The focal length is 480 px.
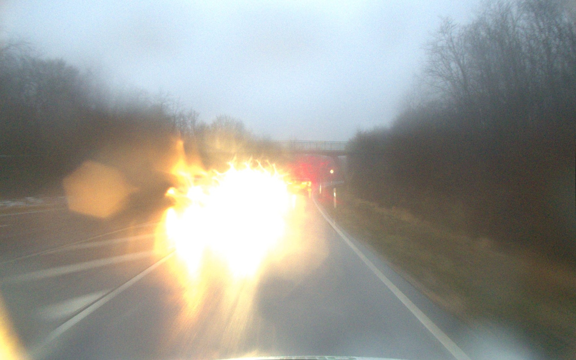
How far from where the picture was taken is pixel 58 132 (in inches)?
1231

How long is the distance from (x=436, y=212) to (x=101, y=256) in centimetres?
1841

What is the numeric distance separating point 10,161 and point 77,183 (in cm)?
572

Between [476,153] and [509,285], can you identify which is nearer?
[509,285]

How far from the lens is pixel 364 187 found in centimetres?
4491

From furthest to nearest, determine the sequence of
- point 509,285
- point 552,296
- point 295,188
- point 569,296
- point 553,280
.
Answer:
1. point 295,188
2. point 553,280
3. point 509,285
4. point 569,296
5. point 552,296

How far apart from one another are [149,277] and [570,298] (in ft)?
20.3

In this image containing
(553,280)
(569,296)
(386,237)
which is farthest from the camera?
(386,237)

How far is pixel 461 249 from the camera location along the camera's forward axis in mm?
11416

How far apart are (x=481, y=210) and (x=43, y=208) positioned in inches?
777

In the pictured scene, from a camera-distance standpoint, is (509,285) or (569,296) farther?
(509,285)

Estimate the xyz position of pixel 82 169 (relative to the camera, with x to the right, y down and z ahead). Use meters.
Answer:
(-14.18, -0.52, 32.61)

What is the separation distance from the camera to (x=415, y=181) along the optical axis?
26887 mm

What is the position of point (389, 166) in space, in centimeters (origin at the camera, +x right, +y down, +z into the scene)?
(647, -68, 3230)

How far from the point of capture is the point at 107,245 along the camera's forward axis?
11.2 metres

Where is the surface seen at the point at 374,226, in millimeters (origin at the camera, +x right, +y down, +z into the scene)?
(2631, 1516, 15641)

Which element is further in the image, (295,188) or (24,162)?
(295,188)

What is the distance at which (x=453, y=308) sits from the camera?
6.19 metres

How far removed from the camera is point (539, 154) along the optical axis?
1576cm

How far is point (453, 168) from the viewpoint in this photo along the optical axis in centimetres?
2573

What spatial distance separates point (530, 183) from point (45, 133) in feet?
90.9

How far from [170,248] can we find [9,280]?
3.53 metres

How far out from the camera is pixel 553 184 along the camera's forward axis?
476 inches
